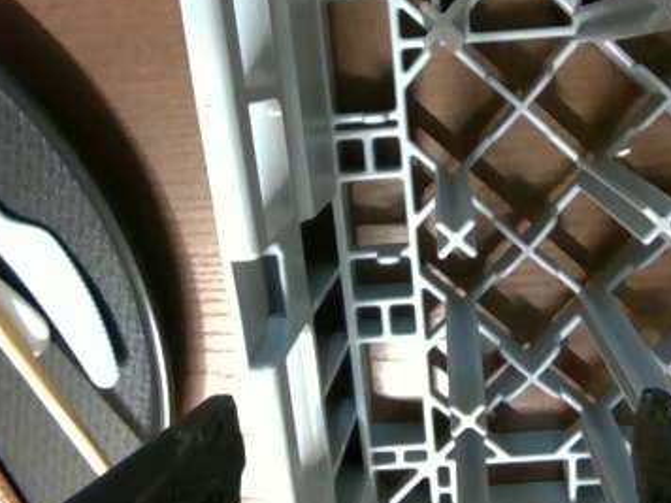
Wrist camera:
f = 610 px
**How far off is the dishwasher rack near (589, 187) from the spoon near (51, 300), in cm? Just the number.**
22.4

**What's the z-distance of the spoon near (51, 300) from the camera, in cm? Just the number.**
28.0

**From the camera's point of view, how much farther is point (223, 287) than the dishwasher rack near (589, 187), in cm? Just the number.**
7.1

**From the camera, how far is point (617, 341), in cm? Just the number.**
19.3

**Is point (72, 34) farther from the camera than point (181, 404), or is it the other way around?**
point (181, 404)

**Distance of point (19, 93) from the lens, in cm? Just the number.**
25.5

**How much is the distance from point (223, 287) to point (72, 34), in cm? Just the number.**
11.7

